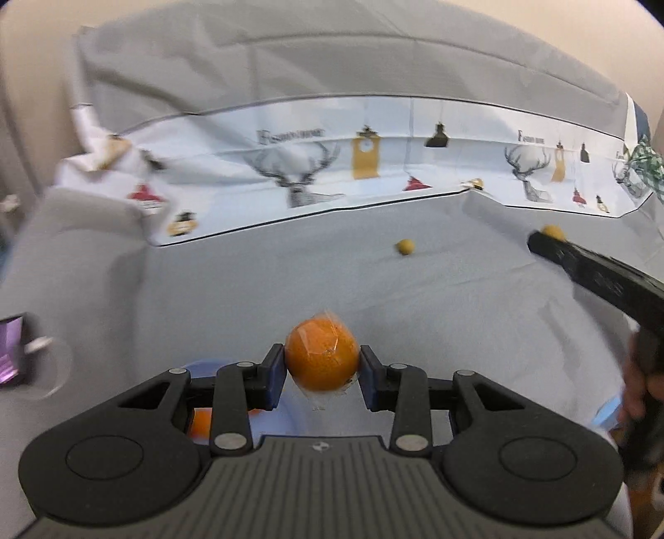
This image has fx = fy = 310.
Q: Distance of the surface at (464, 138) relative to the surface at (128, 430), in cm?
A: about 76.8cm
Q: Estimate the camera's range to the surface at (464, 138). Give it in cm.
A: about 61.8cm
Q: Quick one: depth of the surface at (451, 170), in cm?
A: about 67.4cm
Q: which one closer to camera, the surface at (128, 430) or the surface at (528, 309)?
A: the surface at (128, 430)
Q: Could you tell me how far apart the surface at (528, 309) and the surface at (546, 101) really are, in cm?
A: about 60.8cm
